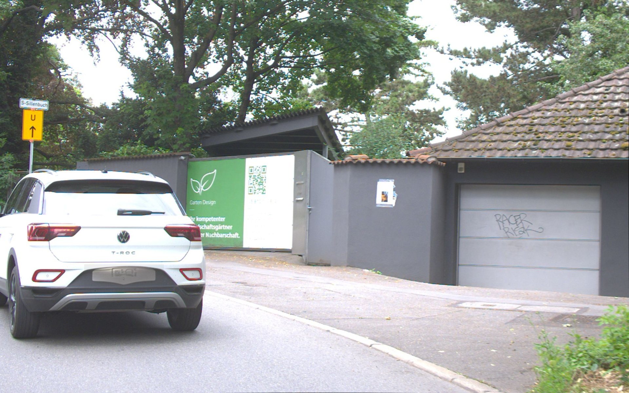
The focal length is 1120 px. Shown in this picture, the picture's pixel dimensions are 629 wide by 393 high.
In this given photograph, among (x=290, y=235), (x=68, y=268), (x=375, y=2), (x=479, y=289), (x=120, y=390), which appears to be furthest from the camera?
(x=375, y=2)

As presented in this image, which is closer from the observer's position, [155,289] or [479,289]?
[155,289]

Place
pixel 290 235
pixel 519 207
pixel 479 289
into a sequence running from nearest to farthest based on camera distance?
pixel 479 289 → pixel 519 207 → pixel 290 235

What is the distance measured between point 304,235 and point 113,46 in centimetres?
2316

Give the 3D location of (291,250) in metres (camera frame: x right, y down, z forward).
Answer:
(-0.43, 1.14, 22.30)

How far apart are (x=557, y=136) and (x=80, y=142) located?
22.1 metres

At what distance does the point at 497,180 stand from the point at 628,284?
2.87 m

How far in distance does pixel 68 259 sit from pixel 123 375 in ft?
4.37

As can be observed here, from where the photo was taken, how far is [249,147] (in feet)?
85.9

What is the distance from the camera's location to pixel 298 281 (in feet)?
55.4

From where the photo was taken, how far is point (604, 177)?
19.2 meters

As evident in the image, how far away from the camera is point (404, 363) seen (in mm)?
9124

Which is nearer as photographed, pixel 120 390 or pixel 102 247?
pixel 120 390

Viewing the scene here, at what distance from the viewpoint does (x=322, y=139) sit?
25163mm

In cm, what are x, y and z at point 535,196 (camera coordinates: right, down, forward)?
(396, 7, 1992)

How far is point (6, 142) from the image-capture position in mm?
30465

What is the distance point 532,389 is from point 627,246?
11.6 m

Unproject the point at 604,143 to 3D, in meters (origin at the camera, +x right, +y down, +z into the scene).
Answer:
(5.04, -0.84, 19.37)

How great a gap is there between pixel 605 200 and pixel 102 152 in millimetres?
16404

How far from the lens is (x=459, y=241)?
2007 cm

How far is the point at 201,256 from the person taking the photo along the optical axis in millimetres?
9819

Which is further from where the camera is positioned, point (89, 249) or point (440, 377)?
point (89, 249)

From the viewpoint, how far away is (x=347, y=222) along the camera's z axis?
20035 millimetres
